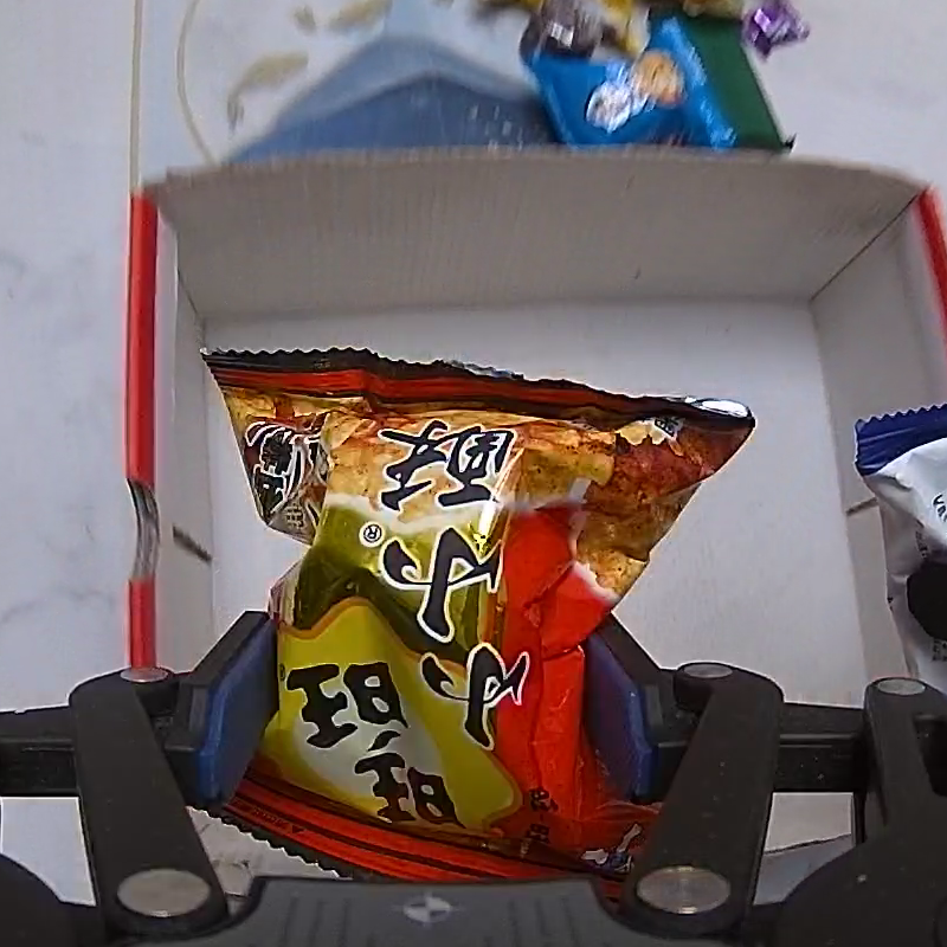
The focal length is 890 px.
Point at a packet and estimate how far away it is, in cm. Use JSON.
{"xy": [470, 515], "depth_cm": 12.4}
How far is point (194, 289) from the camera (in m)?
0.333
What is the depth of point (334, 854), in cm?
12.3
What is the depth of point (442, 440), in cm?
13.2
